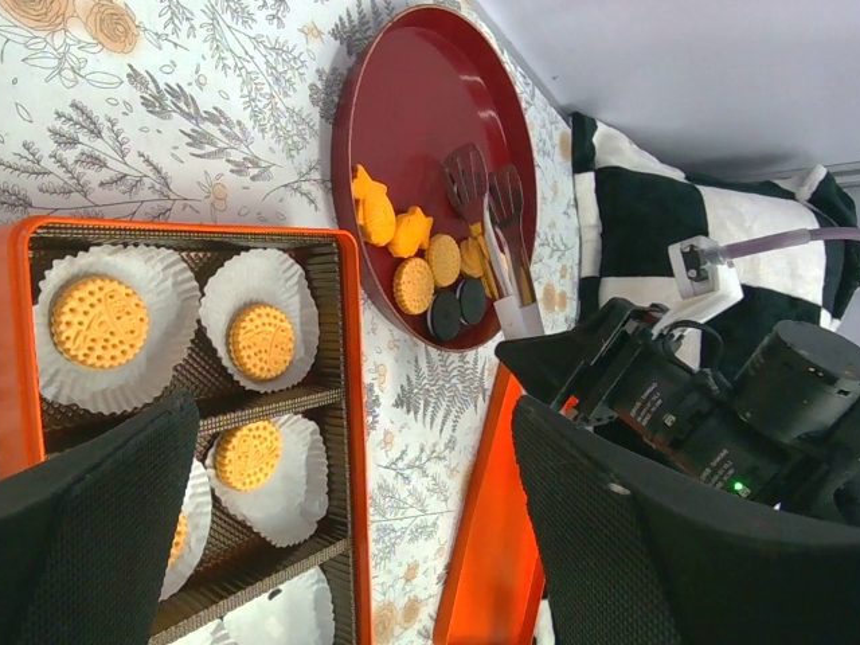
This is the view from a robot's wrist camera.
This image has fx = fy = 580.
[request] Should a planner that only sees the left half of the picture be able to grasp the orange cookie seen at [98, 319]?
1: no
2: yes
[reply] 2: yes
[request] Pushing the orange cookie from its left side in the image, would it travel toward the middle or the edge of the photo?
1: the edge
2: the middle
[reply] 2: the middle
